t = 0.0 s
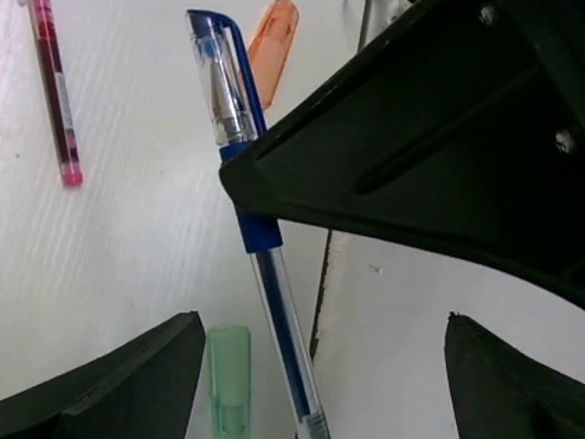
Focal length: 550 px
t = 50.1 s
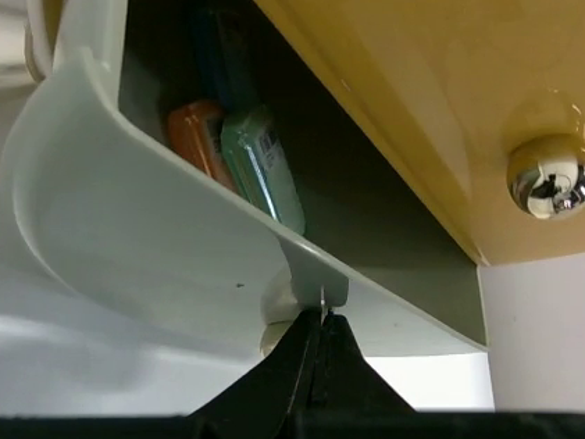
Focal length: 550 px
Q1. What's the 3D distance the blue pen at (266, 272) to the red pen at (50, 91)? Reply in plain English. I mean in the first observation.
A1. Between the blue pen at (266, 272) and the red pen at (50, 91), the distance is 216 mm.

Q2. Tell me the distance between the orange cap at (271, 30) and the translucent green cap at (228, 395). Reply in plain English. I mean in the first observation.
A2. From the orange cap at (271, 30) to the translucent green cap at (228, 395) it is 242 mm.

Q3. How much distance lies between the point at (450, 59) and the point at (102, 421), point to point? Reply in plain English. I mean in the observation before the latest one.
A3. Measured in 3D, the distance from the point at (450, 59) to the point at (102, 421) is 95 mm.

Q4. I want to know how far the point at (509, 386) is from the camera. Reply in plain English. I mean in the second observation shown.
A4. The picture puts the point at (509, 386) at a depth of 760 mm.

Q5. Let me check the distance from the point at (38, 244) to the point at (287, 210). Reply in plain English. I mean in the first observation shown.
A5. A string stretched from the point at (38, 244) to the point at (287, 210) would measure 206 mm.

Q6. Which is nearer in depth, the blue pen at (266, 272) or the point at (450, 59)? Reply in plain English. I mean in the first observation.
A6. Between the blue pen at (266, 272) and the point at (450, 59), the one more in the foreground is the point at (450, 59).

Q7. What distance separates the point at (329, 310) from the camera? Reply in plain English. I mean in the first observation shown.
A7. The camera is separated from the point at (329, 310) by 386 mm.

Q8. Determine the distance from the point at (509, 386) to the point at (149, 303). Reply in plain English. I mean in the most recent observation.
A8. The straight-line distance between the point at (509, 386) and the point at (149, 303) is 750 mm.

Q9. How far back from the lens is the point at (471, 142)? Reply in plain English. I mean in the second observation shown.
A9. From the look of it, the point at (471, 142) is 138 mm from the camera.

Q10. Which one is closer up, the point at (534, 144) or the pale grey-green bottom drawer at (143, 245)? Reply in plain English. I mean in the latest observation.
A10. Of the point at (534, 144) and the pale grey-green bottom drawer at (143, 245), the one in front from the camera's view is the pale grey-green bottom drawer at (143, 245).

